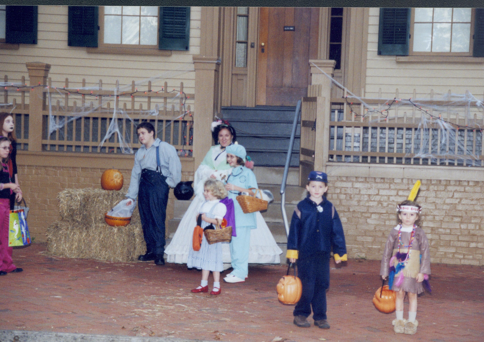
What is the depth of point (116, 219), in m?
7.559
